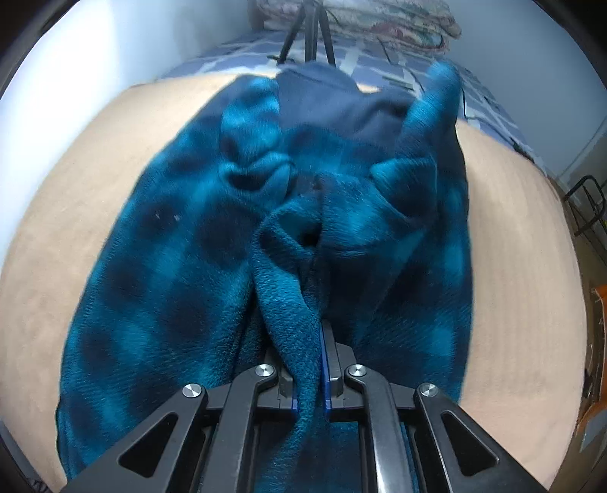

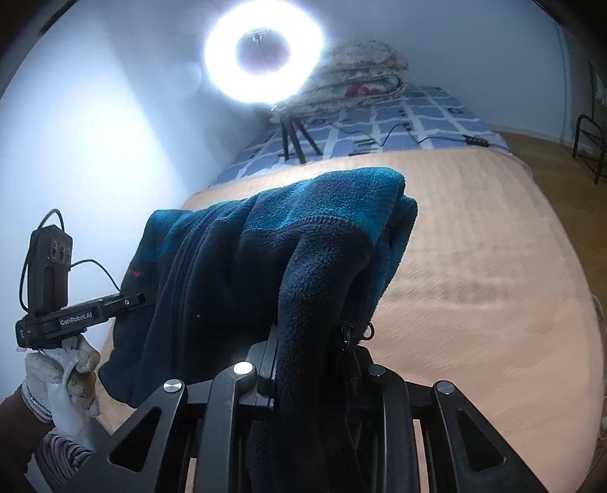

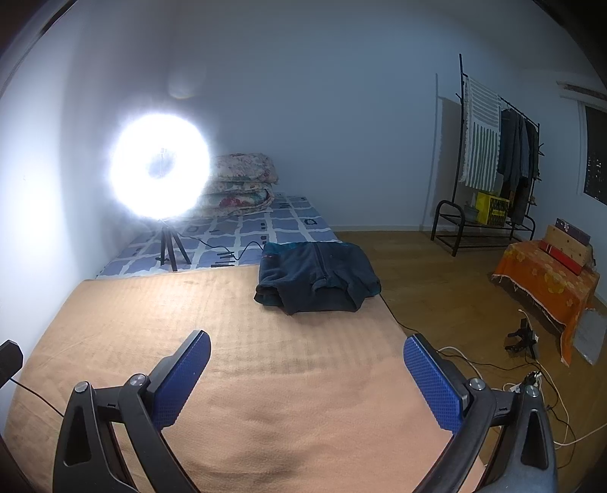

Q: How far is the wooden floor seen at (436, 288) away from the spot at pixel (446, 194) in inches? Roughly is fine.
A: 47in
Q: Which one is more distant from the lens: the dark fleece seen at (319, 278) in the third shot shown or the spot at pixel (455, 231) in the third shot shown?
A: the spot at pixel (455, 231) in the third shot shown
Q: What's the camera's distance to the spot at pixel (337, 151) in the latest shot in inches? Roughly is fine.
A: 66in
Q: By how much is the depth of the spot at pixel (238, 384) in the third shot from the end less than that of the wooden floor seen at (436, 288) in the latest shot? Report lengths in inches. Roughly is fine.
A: 44in
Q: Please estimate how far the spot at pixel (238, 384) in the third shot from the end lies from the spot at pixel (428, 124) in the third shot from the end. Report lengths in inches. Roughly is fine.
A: 7in
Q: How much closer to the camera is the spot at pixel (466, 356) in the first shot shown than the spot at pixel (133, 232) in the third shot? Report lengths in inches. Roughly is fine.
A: 34in
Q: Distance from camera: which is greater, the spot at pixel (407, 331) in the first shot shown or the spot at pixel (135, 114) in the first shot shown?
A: the spot at pixel (135, 114) in the first shot shown
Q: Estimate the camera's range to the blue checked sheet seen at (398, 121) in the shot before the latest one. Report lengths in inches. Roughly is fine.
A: 26in
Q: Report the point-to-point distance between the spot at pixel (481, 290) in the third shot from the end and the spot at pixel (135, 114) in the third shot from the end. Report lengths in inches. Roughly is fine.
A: 20in
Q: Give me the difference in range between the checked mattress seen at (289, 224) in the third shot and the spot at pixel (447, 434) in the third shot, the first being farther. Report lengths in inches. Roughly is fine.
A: 34in
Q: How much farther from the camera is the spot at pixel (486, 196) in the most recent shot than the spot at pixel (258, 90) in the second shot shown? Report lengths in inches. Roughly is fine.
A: 39in
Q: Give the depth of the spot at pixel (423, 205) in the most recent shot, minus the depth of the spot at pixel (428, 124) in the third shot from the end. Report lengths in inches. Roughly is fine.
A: 72in
